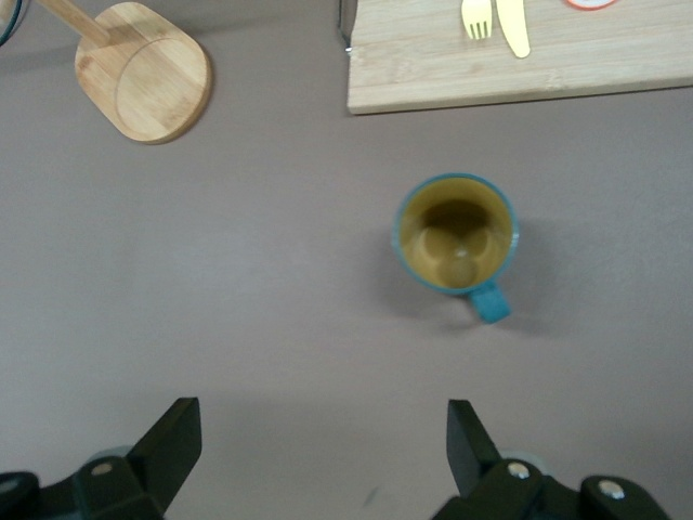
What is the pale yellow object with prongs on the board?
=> It is a fork.
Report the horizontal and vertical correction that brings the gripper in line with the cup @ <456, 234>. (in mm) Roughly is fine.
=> right by 104; up by 70
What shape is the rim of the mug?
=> The rim of the mug is round.
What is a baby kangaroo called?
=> A joey
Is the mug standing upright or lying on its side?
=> The mug is standing upright.
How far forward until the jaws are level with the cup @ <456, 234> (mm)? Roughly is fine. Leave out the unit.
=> 214
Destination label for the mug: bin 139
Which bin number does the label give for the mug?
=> The label gives bin 139.
